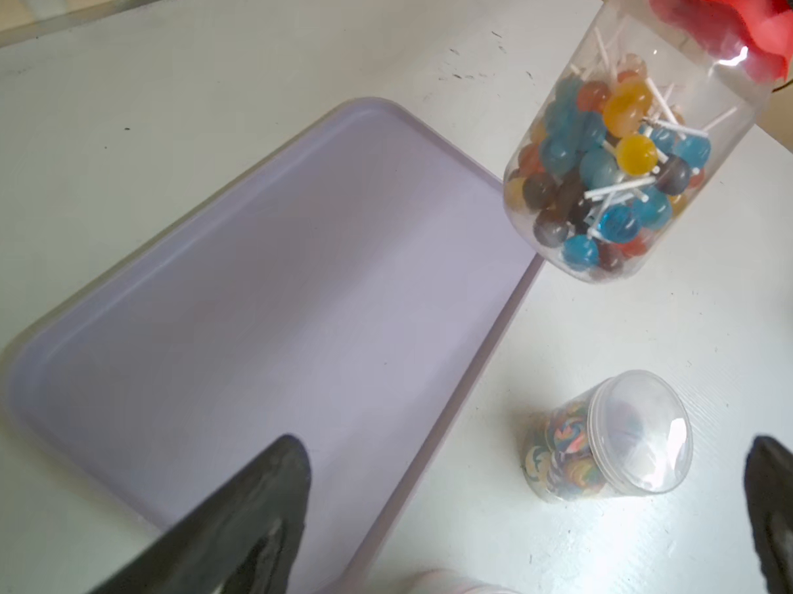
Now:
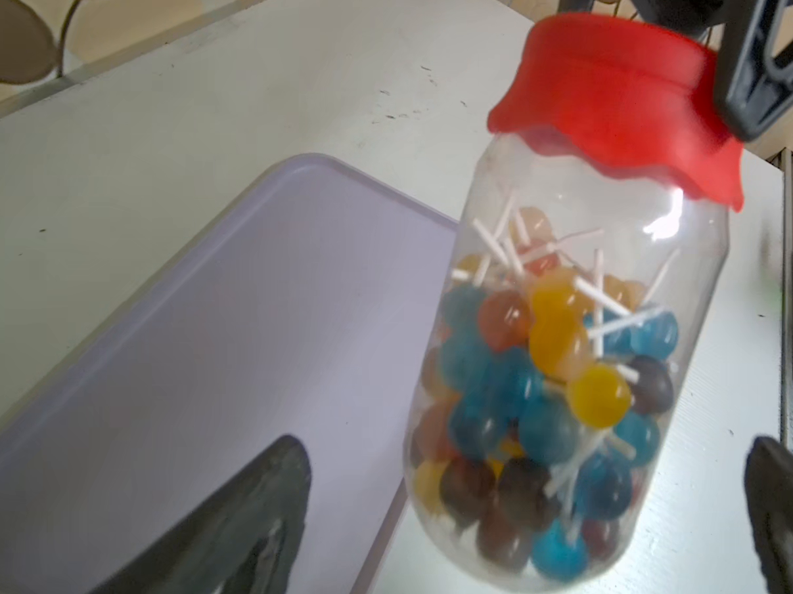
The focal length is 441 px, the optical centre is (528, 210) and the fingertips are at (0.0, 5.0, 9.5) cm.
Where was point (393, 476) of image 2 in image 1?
[434, 408]
